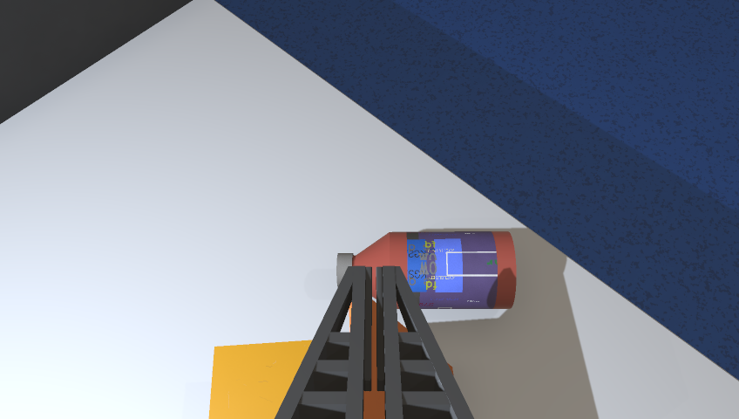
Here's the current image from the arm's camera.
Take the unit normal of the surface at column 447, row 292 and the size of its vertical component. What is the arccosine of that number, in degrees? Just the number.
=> 60
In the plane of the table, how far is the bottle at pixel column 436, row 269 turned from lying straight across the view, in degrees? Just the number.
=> 1
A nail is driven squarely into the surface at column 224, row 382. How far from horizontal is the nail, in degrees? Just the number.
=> 90
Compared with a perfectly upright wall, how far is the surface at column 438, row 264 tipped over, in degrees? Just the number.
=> 72
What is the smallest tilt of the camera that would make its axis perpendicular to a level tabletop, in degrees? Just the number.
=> 31
